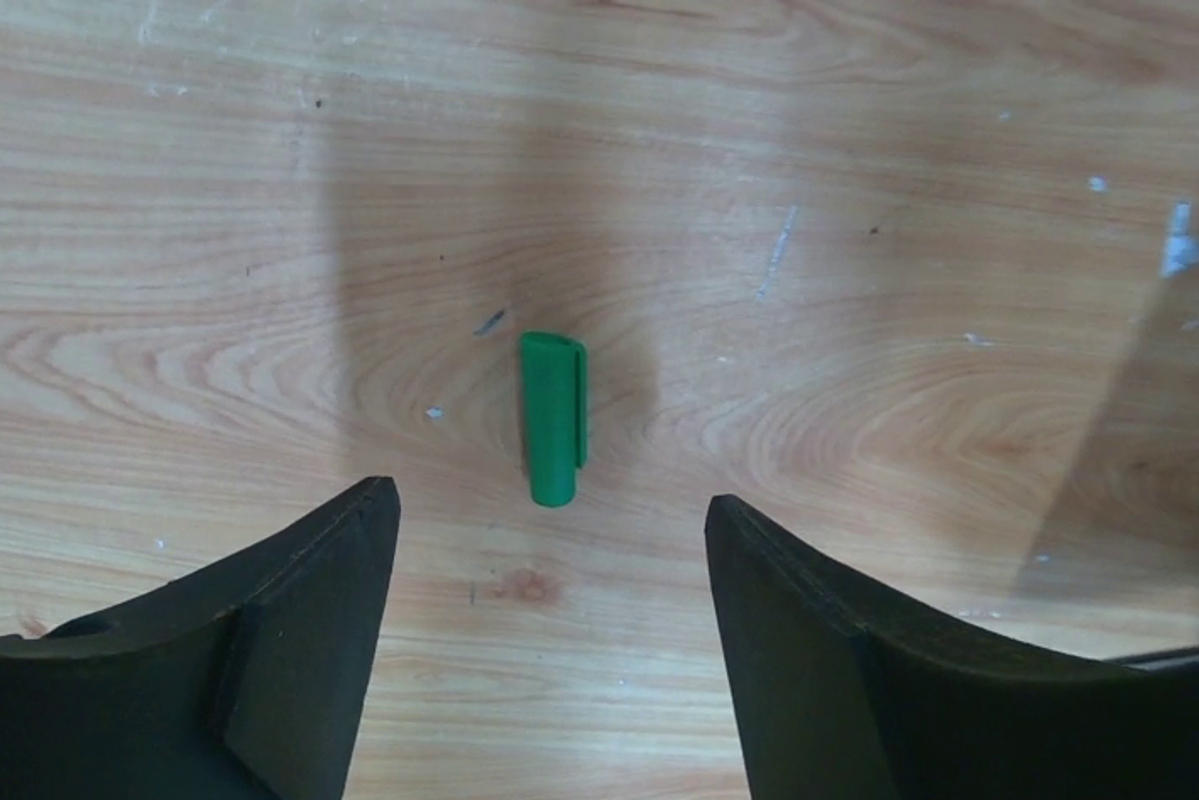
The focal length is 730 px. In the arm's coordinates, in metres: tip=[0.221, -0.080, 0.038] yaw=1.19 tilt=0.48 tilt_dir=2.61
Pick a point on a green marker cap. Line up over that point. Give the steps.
Green marker cap: at (552, 354)
Going straight down, the gripper lands at: (543, 459)
Gap right in the picture ≈ 0.002 m
Gap up in the picture ≈ 0.025 m
Picture right, in the arm's axes = (cos(yaw), sin(yaw)) = (cos(1.19), sin(1.19)) = (0.372, 0.928)
Picture up, in the arm's axes = (-sin(yaw), cos(yaw)) = (-0.928, 0.372)
Move = gap right × picture right + gap up × picture up = 0.002 × (0.372, 0.928) + 0.025 × (-0.928, 0.372) = (-0.022, 0.011) m
New position = tip + move = (0.221, -0.080) + (-0.022, 0.011) = (0.199, -0.069) m
Length of the move = √((-0.022)² + 0.011²) = 0.025 m
Lined up before the move (within 0.02 m)? 0.025 ≥ 0.02, so no
